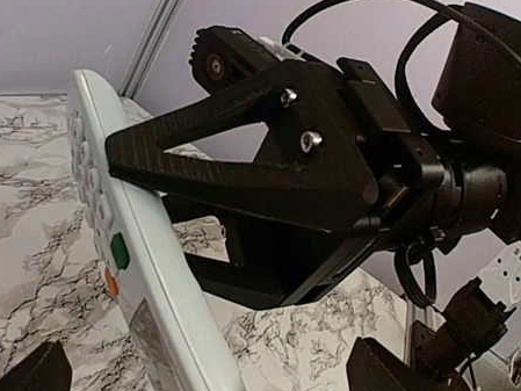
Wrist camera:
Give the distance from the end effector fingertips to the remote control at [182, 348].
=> 1.0 centimeters
